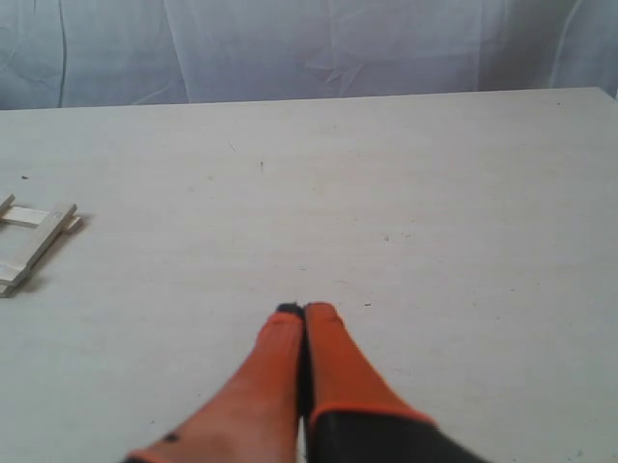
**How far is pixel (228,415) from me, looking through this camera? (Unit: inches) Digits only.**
2.7

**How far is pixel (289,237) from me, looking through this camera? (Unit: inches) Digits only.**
16.6

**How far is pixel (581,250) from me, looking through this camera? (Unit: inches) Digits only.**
15.3

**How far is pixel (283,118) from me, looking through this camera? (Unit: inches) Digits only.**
24.5

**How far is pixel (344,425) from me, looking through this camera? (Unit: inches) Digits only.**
2.7

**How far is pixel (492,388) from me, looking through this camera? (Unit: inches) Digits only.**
11.5

